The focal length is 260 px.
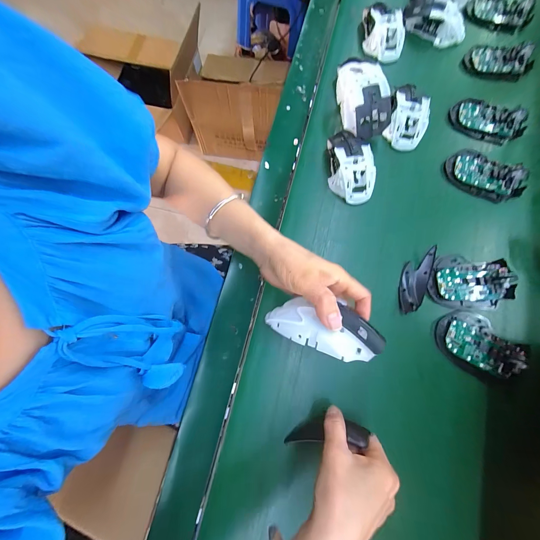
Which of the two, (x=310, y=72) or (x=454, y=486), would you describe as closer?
(x=454, y=486)

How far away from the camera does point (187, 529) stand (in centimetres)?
29.2

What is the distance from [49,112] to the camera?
0.527 feet

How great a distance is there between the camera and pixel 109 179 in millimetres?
196

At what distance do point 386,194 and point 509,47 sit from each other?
1.081 feet

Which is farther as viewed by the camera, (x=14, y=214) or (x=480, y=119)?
(x=480, y=119)

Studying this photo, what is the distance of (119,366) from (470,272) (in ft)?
1.444

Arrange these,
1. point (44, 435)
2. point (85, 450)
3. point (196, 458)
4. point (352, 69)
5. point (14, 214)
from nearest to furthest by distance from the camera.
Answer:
point (14, 214)
point (44, 435)
point (85, 450)
point (196, 458)
point (352, 69)

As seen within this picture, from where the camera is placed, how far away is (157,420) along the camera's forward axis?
1.494ft

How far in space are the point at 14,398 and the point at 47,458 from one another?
0.194ft

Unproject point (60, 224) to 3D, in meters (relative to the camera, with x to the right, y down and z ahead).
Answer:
(-0.143, -0.031, 0.177)

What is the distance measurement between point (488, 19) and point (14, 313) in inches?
31.64

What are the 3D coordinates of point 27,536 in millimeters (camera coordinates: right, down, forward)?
(-165, 181, 175)

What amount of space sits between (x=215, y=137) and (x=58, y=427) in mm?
1158

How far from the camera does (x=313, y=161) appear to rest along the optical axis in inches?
16.22

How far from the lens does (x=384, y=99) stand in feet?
1.208

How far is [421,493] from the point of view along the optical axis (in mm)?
357

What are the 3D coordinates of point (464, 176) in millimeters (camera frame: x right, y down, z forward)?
(297, -142, 393)

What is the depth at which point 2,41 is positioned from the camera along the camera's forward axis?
6.21 inches

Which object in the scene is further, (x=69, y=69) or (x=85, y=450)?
(x=85, y=450)

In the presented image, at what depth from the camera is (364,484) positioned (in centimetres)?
22.1

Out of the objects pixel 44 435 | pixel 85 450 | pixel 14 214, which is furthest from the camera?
pixel 85 450
